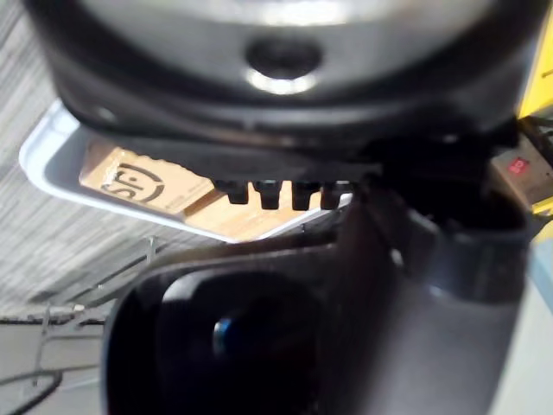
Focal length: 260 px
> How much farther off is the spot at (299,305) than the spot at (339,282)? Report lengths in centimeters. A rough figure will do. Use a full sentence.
In this image, the spot at (299,305) is behind the spot at (339,282) by roughly 5 cm.
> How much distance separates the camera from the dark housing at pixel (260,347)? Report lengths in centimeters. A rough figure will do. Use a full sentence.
In camera coordinates, the dark housing at pixel (260,347) has a depth of 13 cm.
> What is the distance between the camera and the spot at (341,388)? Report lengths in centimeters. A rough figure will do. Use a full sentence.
In this image, the depth of the spot at (341,388) is roughly 7 cm.
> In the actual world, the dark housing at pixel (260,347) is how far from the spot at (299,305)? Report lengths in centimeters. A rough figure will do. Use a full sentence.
In the real scene, the dark housing at pixel (260,347) and the spot at (299,305) are separated by 3 cm, point to point.
